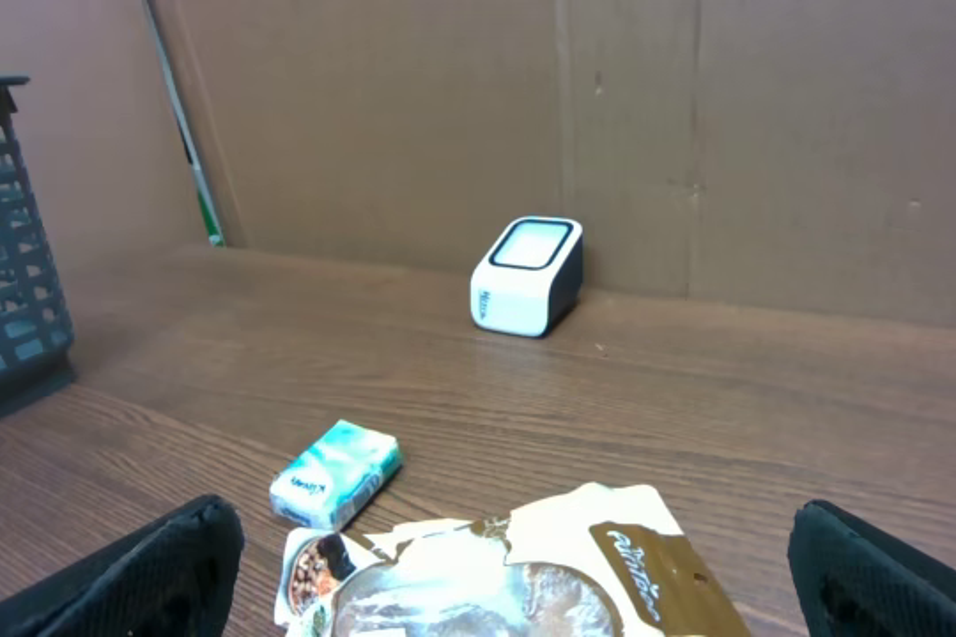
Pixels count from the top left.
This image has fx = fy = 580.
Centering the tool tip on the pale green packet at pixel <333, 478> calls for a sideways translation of 117 mm left.
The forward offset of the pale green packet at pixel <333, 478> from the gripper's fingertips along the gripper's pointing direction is 212 mm.
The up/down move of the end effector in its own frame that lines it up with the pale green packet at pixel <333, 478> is 170 mm down.
